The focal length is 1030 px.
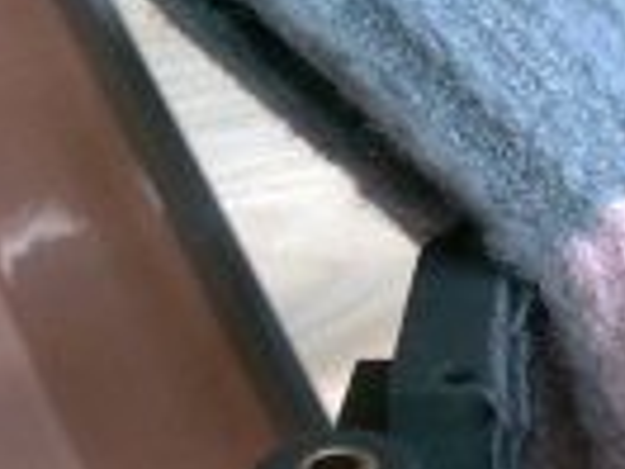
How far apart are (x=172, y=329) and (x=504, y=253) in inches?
4.87

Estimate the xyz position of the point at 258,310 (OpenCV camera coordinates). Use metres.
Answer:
(-0.008, 0.013, 0.181)

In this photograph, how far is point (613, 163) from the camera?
0.274 ft

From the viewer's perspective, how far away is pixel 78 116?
20.8cm

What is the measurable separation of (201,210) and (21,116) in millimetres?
59

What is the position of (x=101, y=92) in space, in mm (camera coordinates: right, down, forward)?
(-36, -26, 199)

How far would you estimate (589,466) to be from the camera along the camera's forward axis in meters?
0.089

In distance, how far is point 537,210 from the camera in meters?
0.083

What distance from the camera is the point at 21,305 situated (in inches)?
9.93

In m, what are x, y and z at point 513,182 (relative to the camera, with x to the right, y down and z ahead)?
(0.017, -0.004, 0.083)

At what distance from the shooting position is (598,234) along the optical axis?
0.082m

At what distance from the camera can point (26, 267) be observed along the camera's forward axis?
0.245 meters

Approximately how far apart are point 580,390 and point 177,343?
124 millimetres

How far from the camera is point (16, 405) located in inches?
9.75

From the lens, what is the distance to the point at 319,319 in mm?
292
